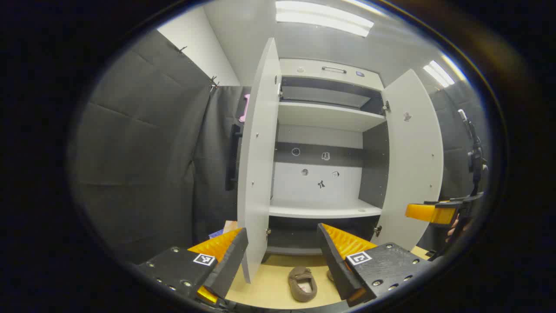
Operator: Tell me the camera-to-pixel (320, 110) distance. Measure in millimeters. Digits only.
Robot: 578
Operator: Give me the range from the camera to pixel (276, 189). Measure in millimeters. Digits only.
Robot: 747
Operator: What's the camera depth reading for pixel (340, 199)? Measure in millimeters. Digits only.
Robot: 730
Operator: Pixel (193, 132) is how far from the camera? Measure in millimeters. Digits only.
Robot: 931
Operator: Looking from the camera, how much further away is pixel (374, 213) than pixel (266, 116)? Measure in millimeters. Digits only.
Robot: 95
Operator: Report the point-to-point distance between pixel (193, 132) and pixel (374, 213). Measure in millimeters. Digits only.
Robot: 1281
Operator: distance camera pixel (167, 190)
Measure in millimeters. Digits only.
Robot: 750
